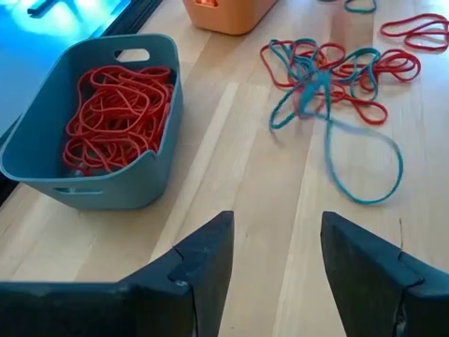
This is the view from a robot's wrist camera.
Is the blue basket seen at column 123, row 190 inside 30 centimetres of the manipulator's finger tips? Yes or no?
Yes

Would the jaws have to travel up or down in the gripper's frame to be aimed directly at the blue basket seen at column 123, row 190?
Down

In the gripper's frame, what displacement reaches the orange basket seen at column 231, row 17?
Left: 3.4 centimetres, then up: 10.3 centimetres, then forward: 28.1 centimetres

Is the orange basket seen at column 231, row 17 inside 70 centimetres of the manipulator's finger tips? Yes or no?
Yes

